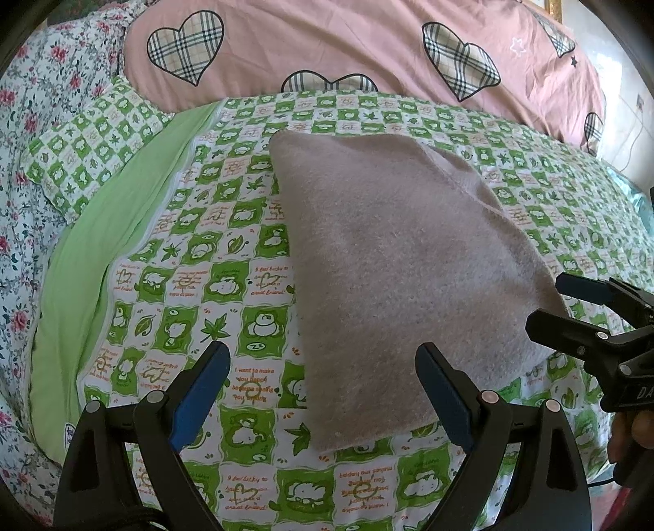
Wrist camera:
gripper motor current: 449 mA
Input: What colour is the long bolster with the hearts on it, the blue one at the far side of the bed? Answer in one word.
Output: Pink
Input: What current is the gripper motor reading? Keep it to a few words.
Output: 449 mA
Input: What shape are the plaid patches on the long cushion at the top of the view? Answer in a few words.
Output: Heart-shaped
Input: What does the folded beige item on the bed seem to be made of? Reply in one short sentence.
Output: It seems to be made of a soft, fuzzy fabric such as fleece.
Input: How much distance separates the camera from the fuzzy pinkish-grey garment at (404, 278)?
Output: about 16.0 cm
